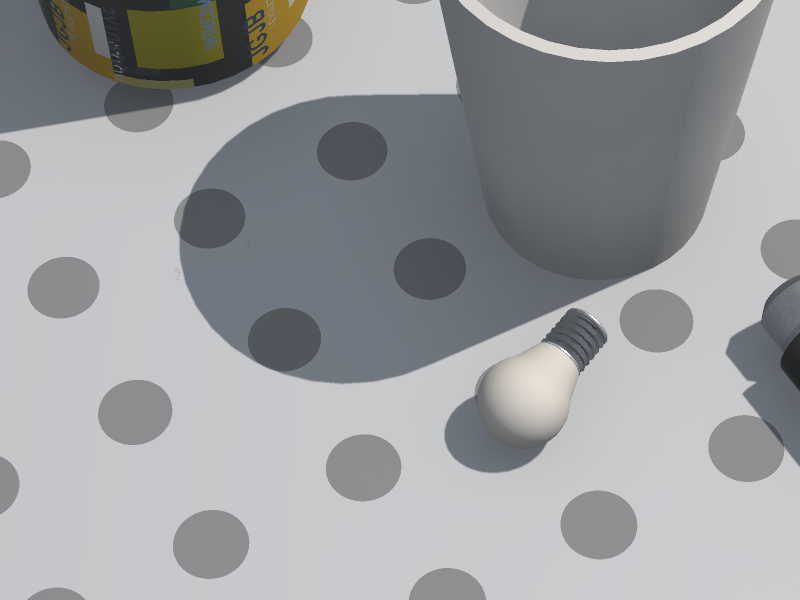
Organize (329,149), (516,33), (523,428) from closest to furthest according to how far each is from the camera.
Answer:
(516,33), (523,428), (329,149)

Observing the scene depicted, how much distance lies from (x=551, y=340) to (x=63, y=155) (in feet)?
0.444

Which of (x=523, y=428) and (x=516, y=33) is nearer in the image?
(x=516, y=33)

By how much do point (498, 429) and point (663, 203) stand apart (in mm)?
64

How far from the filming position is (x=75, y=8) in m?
0.675

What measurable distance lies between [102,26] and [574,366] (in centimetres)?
14.3

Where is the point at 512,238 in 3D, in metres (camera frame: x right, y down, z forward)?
(0.027, -0.015, 0.666)

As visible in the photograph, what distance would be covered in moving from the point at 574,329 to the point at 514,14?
0.076 meters

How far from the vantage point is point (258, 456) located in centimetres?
64.5

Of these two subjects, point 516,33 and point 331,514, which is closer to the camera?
point 516,33

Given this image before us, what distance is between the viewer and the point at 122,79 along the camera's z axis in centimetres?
69.2

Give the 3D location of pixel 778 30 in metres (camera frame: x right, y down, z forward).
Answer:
(0.095, -0.068, 0.703)

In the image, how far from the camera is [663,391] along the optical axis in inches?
25.60

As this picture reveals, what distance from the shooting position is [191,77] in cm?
68.9

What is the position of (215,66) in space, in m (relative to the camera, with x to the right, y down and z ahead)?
(-0.045, -0.057, 0.688)

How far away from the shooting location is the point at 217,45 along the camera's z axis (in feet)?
2.235

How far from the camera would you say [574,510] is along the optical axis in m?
0.635

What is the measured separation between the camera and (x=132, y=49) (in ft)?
2.229

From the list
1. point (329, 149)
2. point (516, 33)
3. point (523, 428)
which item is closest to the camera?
point (516, 33)

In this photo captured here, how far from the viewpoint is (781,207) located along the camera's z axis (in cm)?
67.5

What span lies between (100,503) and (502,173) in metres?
0.119

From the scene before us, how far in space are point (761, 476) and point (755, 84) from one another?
0.360 ft
